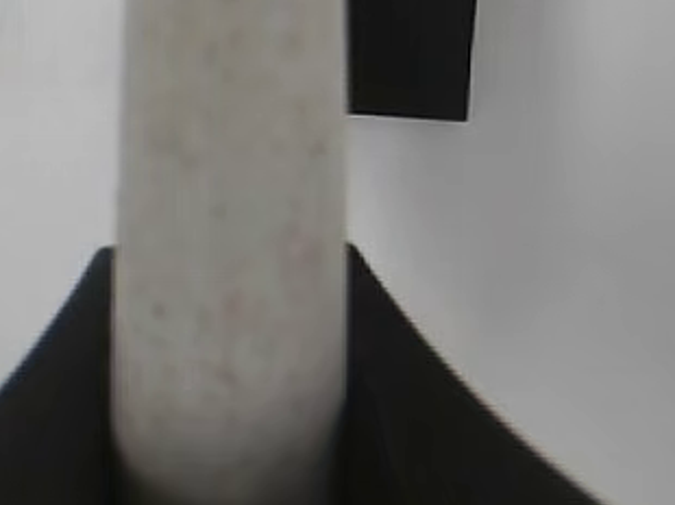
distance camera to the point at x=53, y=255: 263 millimetres
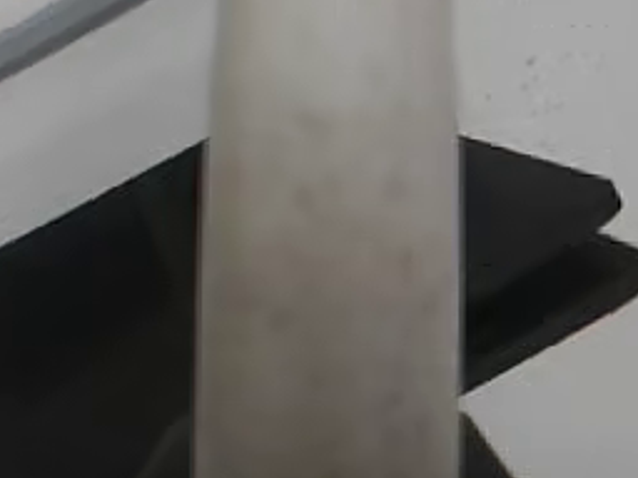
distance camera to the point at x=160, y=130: 322 millimetres
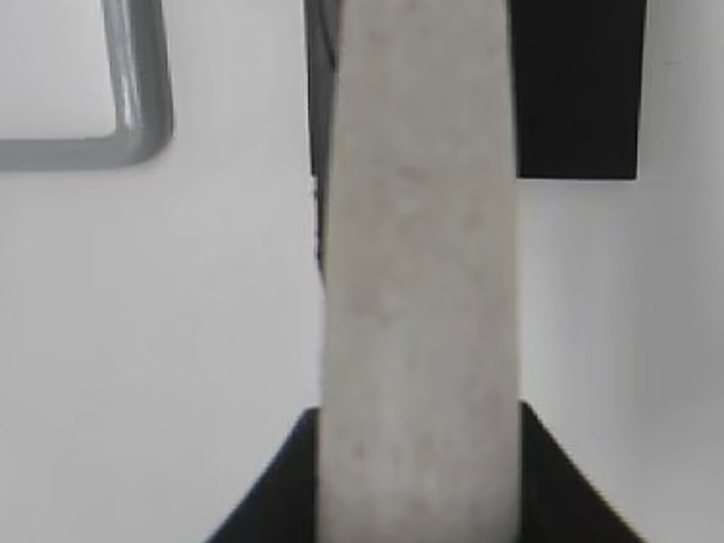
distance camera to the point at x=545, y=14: 213 millimetres
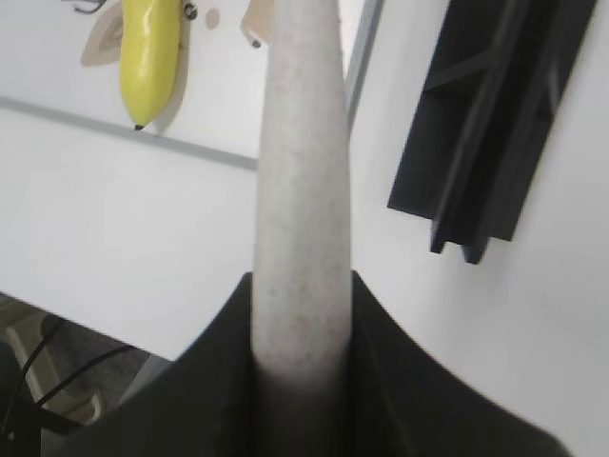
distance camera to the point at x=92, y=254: 378 millimetres
